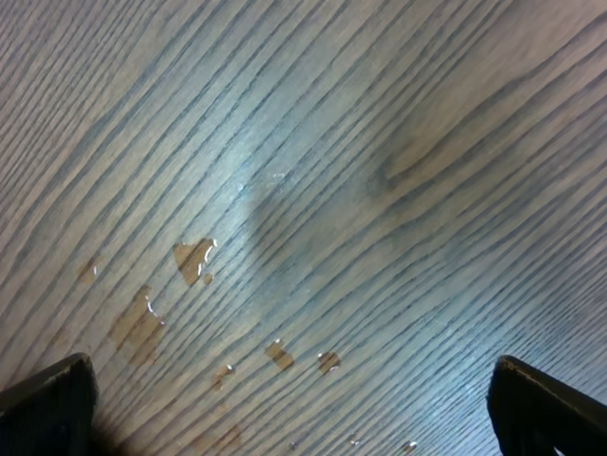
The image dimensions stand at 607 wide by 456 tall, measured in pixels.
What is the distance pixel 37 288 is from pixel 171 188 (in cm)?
9.8

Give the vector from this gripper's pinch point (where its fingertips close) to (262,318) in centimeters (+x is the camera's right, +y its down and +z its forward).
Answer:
(-1.8, 1.3, 11.9)

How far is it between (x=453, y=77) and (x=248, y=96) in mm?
94

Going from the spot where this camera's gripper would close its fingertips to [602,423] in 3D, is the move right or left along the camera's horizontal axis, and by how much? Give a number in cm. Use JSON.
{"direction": "right", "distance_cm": 5.0}

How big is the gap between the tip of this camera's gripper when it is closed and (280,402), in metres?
0.141

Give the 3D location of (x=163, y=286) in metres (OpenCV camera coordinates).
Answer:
(-0.074, 0.031, 0.215)

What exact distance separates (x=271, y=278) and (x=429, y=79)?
0.120 meters

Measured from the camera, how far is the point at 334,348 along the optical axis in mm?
214

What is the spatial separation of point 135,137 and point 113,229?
0.163 ft

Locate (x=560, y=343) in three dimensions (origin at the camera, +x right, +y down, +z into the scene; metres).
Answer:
(0.126, 0.057, 0.204)

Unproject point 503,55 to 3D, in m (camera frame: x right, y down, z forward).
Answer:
(0.088, -0.076, 0.181)

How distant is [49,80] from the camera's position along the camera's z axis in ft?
0.650

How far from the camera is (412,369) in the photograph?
0.698ft

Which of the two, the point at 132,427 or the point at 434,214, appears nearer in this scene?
the point at 434,214

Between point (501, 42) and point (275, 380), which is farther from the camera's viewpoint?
point (275, 380)

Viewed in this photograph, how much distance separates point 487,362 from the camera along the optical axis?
209mm

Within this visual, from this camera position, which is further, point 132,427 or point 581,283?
point 132,427

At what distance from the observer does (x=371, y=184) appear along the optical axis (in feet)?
0.645

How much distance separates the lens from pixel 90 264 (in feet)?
0.707

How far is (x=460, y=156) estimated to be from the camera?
0.191 metres

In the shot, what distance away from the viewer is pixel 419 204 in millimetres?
197

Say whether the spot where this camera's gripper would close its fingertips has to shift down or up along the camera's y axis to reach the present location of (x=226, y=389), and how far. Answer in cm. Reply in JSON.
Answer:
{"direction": "down", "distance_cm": 5.4}

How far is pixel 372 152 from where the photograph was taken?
19.4 cm

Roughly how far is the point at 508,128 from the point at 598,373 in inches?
5.09

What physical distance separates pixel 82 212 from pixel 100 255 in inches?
0.96
